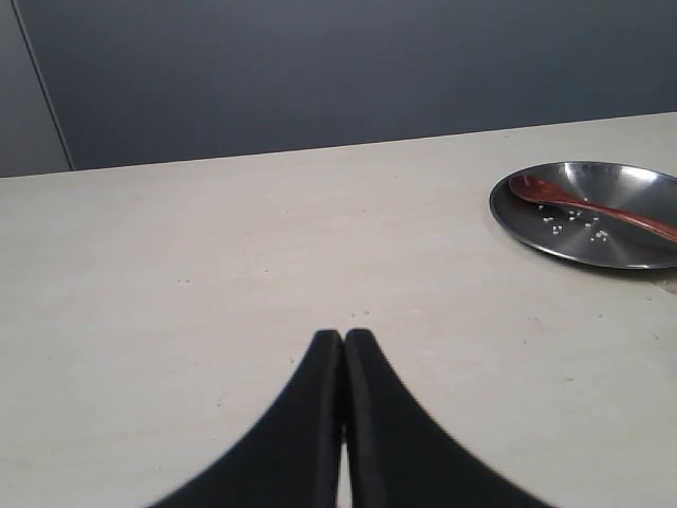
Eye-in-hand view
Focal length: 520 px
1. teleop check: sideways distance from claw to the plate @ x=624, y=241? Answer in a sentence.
The lateral move that lines the hand up with the plate @ x=624, y=241 is 25.5 centimetres right.
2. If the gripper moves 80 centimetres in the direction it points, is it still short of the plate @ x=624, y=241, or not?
No.
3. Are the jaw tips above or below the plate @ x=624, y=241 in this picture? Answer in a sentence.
The jaw tips appear below the plate @ x=624, y=241 in the picture.
